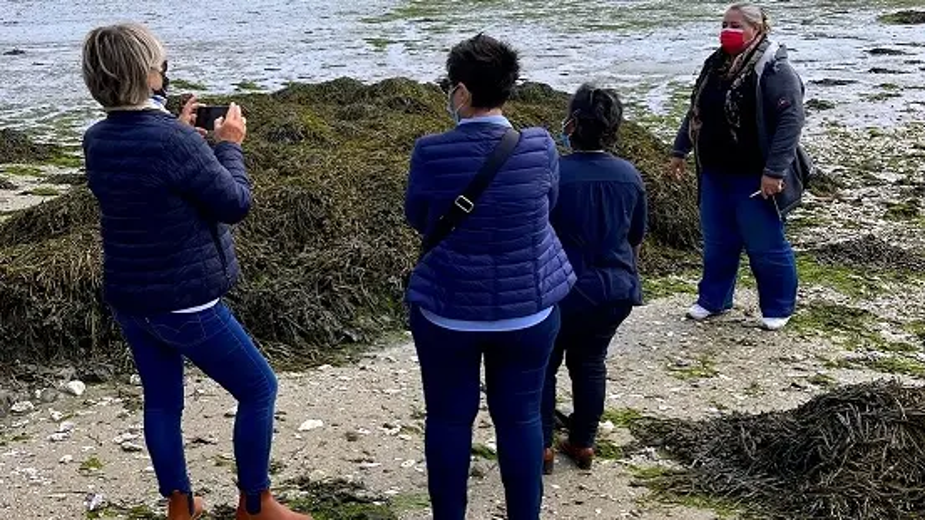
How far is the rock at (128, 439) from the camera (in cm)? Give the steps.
Edges: (114, 440), (138, 434)
True span: about 11.5 cm
Apparent span = sqrt((138 - 114)^2 + (440 - 434)^2) = 25 px
Focal length: about 1100 px
Depth = focal length * true span / apparent span = 1100 * 11.5 / 25 = 506.0 cm
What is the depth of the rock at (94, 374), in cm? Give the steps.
Edges: (77, 374), (115, 374)
True span: about 20.0 cm
Apparent span = 115 - 77 = 38 px
Depth = focal length * true span / apparent span = 1100 * 20.0 / 38 = 578.9 cm
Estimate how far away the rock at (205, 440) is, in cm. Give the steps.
Edges: (188, 440), (217, 440)
True span: about 13.5 cm
Apparent span = 217 - 188 = 29 px
Depth = focal length * true span / apparent span = 1100 * 13.5 / 29 = 512.1 cm
